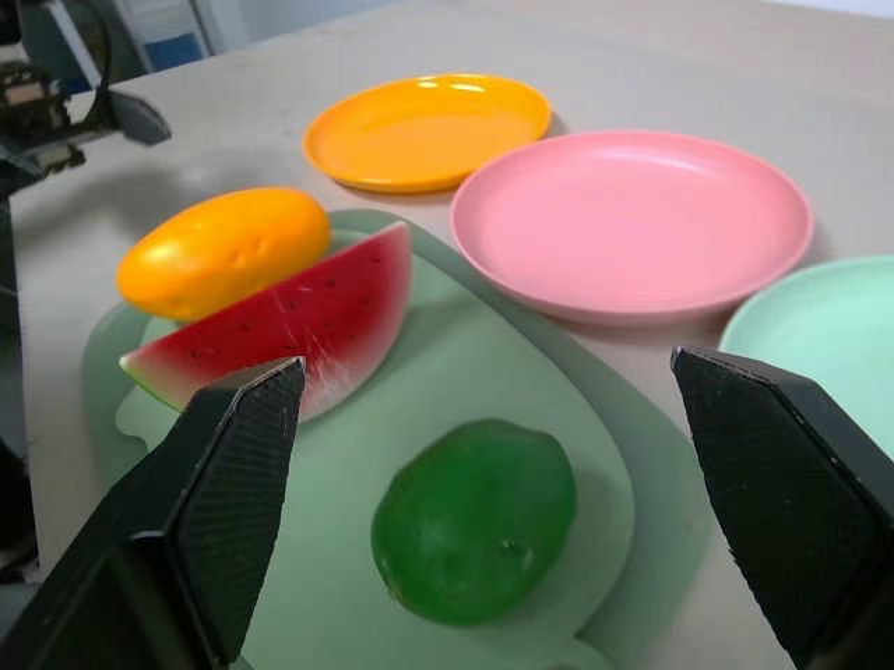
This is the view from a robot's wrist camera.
Question: Determine whether the green fruit seen at (472, 519) is narrower than 12 cm.
Answer: Yes

Question: Need depth of the green fruit seen at (472, 519) from the camera. I need it in centimetres. Round it.
Answer: 16

Question: Where along the depth axis is the watermelon wedge seen at (333, 314), counting from the camera? I need it in centimetres. Round it.
Answer: 24

